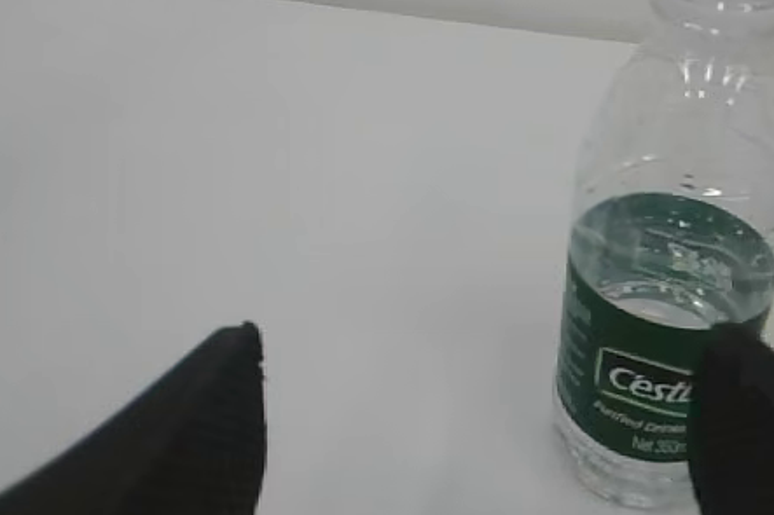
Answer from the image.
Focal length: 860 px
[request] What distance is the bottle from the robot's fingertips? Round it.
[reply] 0.10 m
